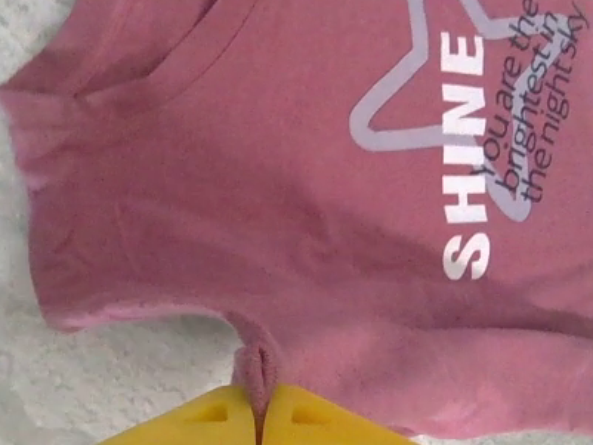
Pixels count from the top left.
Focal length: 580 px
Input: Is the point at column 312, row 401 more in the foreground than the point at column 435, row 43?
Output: yes
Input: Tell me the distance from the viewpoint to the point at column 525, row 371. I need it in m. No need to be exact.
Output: about 0.33 m
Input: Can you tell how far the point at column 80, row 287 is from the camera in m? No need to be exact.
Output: about 0.23 m
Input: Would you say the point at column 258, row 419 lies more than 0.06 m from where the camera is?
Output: yes
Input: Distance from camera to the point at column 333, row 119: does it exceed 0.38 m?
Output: no
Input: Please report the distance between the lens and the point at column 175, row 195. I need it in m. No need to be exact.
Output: about 0.26 m
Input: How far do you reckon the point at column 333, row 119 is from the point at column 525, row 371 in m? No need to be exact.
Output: about 0.18 m
